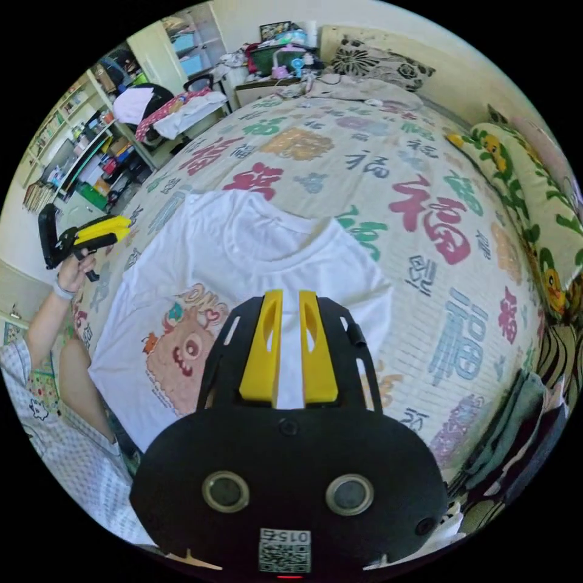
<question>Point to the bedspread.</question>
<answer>(425, 200)</answer>
